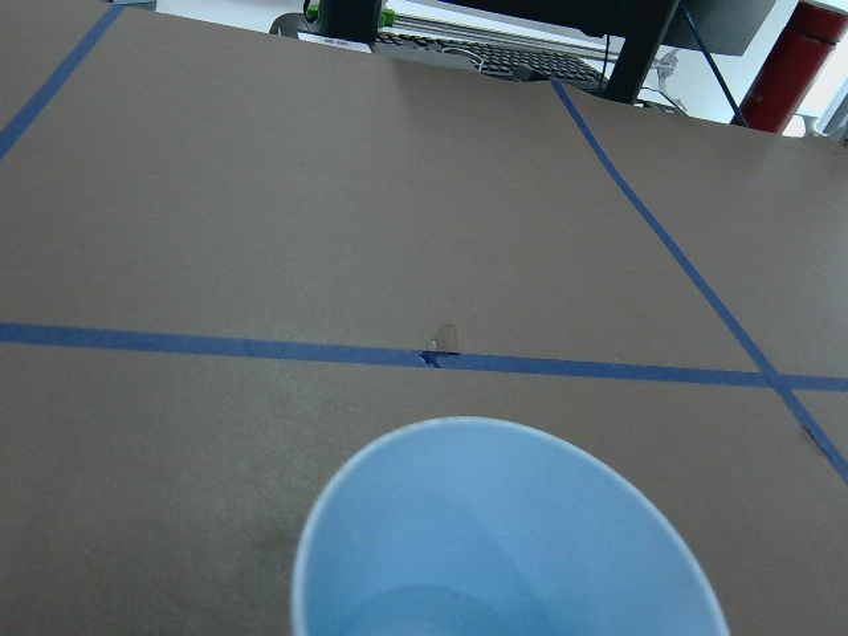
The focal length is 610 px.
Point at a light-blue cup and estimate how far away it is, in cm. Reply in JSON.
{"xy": [464, 526], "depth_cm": 15.3}
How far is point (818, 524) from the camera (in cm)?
25.0
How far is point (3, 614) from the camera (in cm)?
15.7
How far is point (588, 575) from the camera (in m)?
0.149
